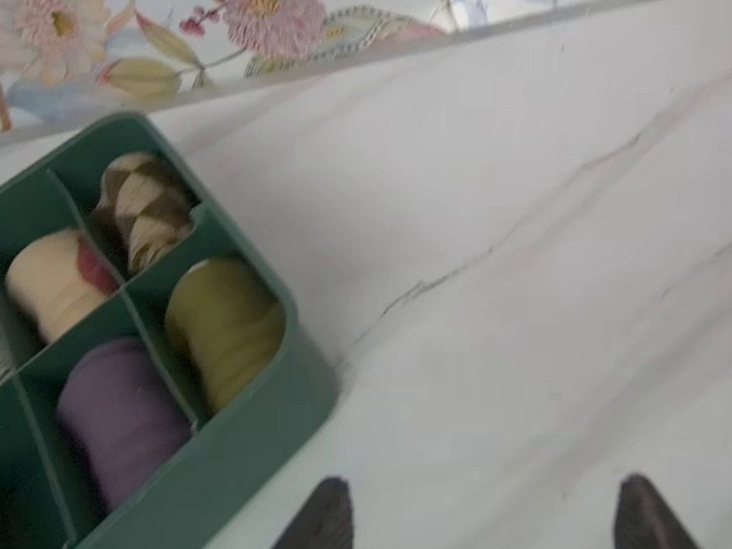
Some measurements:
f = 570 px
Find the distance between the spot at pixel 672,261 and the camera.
about 31.1 centimetres
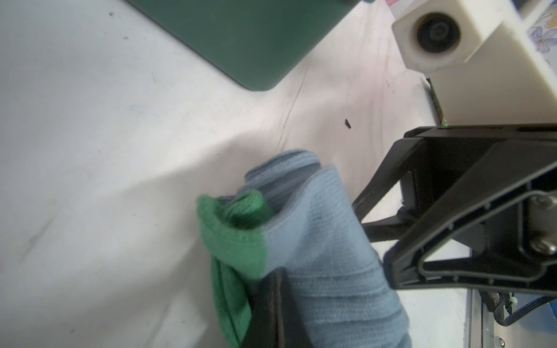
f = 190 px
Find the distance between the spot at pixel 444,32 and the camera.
about 9.1 centimetres
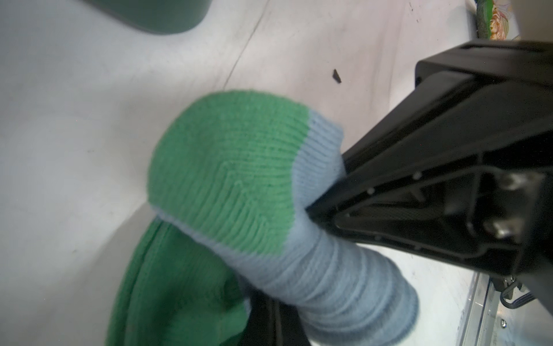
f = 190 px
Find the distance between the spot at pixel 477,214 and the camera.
about 6.9 centimetres
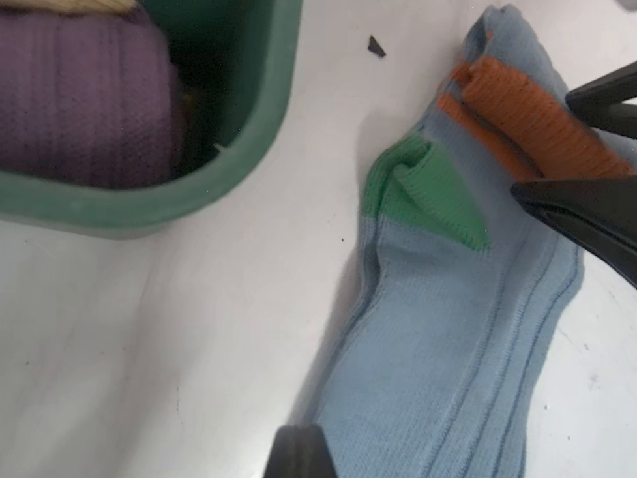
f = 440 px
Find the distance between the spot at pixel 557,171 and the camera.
about 18.0 centimetres
